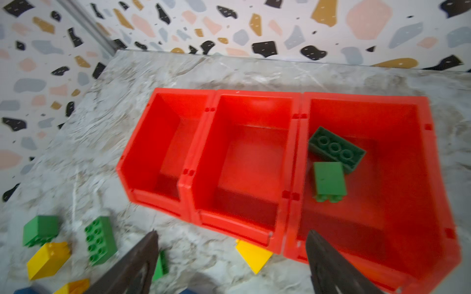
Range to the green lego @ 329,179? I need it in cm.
19.8 cm.
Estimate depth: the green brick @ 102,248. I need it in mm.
261 mm.
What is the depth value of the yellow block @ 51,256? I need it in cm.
27.3 cm.
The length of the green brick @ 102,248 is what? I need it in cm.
6.7 cm.
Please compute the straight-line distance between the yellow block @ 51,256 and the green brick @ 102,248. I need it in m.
0.096 m.
